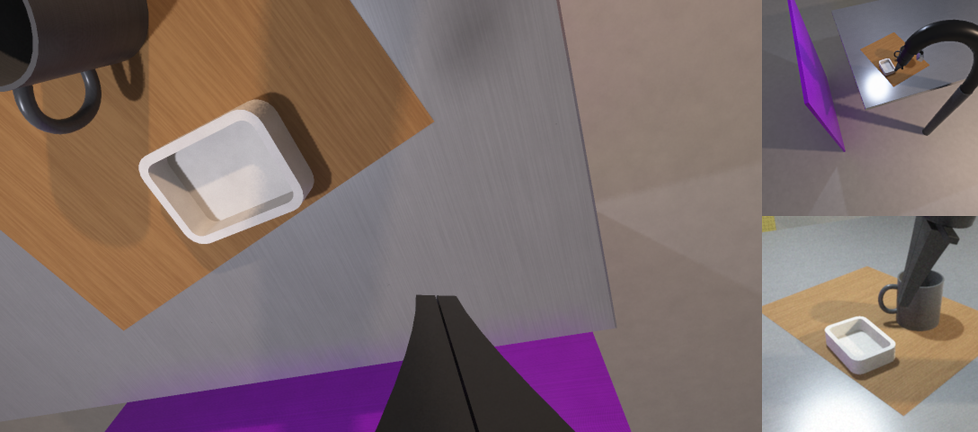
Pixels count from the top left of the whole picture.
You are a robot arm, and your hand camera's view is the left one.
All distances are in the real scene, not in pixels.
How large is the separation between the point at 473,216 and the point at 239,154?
0.194m

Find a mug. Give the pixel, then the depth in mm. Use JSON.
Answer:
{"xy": [65, 50], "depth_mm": 239}

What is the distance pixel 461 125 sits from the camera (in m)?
0.300

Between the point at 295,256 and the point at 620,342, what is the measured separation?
148.0 centimetres

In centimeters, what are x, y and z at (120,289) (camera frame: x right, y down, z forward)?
(-27.5, 7.8, 44.0)

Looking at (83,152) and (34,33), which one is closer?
(34,33)

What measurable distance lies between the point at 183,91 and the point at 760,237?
1.540m

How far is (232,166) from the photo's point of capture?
0.342 m

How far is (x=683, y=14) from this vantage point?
976 millimetres

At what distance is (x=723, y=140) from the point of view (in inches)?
43.17

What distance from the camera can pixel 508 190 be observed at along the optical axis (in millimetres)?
319

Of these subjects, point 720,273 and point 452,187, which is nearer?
point 452,187

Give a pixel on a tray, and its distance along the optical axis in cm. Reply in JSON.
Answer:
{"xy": [229, 172], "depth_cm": 34.5}

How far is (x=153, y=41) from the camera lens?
0.998 feet

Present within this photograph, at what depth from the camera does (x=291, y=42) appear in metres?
0.289

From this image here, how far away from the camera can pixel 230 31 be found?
0.292 m

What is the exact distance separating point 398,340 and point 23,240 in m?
0.394

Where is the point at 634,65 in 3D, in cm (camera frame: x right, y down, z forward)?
(63.1, -37.5, 104.3)
